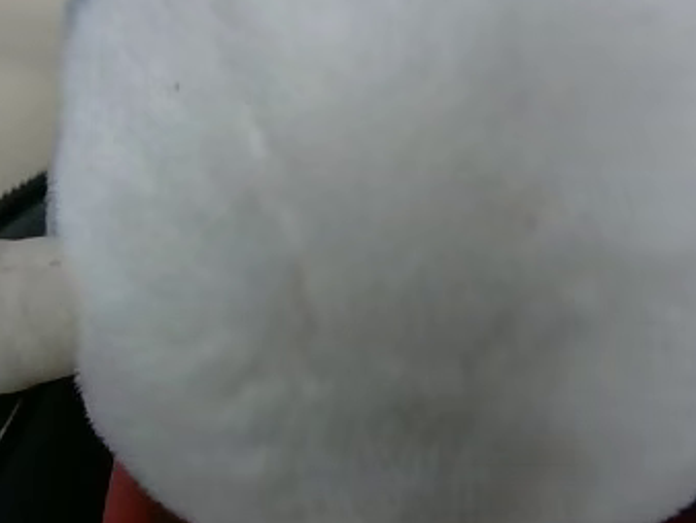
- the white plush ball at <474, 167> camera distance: 5.6 cm
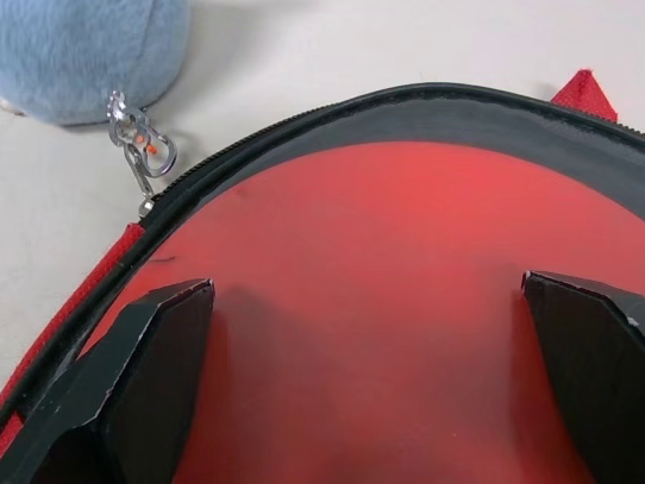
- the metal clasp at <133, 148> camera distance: 14.9 cm
